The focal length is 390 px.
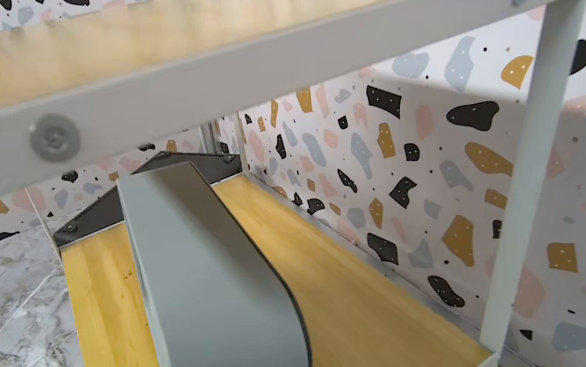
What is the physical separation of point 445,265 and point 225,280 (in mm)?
408

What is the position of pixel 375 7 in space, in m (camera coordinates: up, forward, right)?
(0.037, 0.095, 0.018)

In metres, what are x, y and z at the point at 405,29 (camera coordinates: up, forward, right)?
(0.035, 0.102, 0.027)

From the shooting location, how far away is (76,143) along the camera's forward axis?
0.213ft

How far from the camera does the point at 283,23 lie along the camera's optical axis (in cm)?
8.9

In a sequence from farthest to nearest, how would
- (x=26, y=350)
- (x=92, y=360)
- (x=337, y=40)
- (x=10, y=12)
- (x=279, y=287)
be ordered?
(x=10, y=12) > (x=26, y=350) > (x=92, y=360) > (x=279, y=287) > (x=337, y=40)

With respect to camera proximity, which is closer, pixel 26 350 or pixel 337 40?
pixel 337 40

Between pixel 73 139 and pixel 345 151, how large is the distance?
51.0cm

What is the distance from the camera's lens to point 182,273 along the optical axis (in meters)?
0.12

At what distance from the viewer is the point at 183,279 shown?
12.2 cm

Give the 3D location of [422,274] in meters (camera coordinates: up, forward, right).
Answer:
(-0.109, 0.504, 0.162)

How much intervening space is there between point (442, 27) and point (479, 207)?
1.117 feet

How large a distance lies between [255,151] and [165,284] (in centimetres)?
67.6

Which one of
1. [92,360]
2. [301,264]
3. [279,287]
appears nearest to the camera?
[279,287]

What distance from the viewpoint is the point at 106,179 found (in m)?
0.83

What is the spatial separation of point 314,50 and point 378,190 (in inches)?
17.96

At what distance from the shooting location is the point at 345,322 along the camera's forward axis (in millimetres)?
235

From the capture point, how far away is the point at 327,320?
0.24 metres

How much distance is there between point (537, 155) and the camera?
0.17m

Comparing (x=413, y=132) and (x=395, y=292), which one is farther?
(x=413, y=132)

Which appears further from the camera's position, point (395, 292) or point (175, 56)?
point (395, 292)

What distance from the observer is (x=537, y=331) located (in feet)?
1.29

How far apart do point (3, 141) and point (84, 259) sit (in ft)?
1.00
